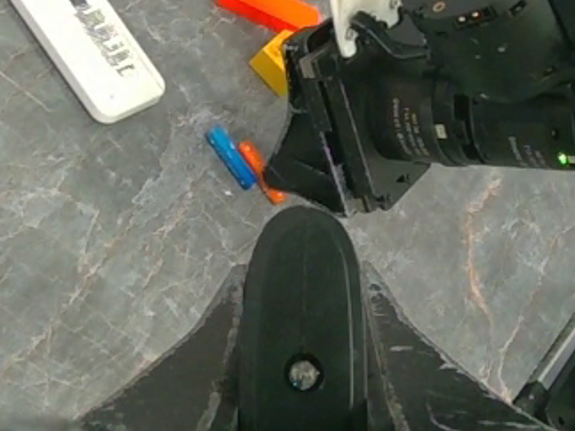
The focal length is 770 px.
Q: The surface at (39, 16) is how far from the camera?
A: 0.416 m
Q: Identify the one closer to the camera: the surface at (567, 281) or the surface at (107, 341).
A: The surface at (107, 341)
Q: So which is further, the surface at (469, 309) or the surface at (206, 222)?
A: The surface at (469, 309)
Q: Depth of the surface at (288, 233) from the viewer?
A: 0.101 m
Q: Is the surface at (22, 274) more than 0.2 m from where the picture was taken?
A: Yep
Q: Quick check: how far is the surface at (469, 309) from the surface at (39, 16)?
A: 0.334 m
